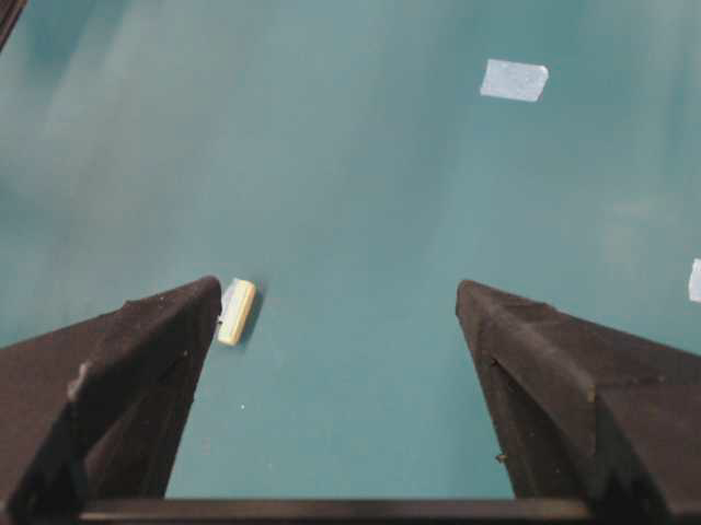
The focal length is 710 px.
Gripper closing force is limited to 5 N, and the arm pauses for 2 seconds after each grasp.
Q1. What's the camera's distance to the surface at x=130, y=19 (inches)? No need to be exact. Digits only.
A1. 12

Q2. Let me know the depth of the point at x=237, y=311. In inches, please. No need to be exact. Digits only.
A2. 11

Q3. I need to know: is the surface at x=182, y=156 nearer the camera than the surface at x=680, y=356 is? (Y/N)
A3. N

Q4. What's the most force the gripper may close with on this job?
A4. 5 N

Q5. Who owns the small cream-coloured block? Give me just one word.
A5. Unknown

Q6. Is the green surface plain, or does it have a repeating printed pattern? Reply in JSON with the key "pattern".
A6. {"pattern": "plain"}

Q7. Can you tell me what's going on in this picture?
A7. A gripper's two dark fingers are open above a teal-green surface that has a small pale yellow block and a few whitish patches on it.

